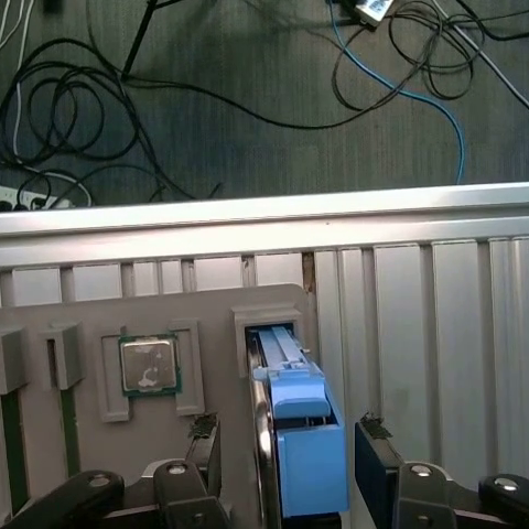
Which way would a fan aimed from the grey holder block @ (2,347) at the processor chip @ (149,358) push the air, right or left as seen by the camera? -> Right
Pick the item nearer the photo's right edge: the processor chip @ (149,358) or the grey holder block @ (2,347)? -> The processor chip
